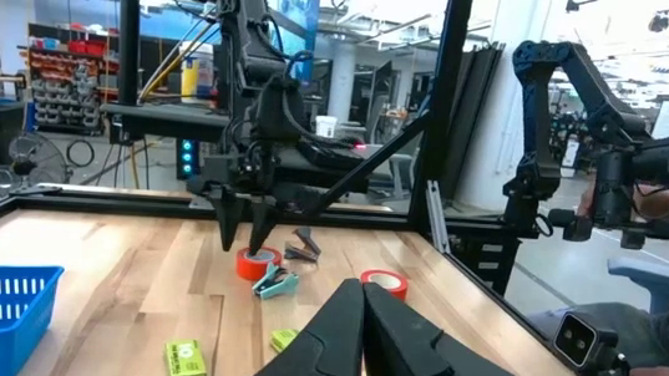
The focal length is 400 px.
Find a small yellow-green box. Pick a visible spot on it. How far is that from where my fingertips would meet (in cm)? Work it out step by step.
Where the fingertips would meet: pixel (362, 298), depth ~ 11.0 cm
Small yellow-green box: pixel (185, 355), depth ~ 35.8 cm
Ahead = object depth - fingertip depth = 35.8 - 11.0 = 24.8 cm
Right of the fingertips ~ -13.5 cm
Down from the fingertips ~ 9.5 cm
Distance = sqrt(ahead**2 + right**2 + down**2) = sqrt(24.8**2 + (-13.5)**2 + 9.5**2) = 29.8 cm
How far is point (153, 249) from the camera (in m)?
0.580
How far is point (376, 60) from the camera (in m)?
3.963
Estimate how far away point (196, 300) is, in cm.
47.4
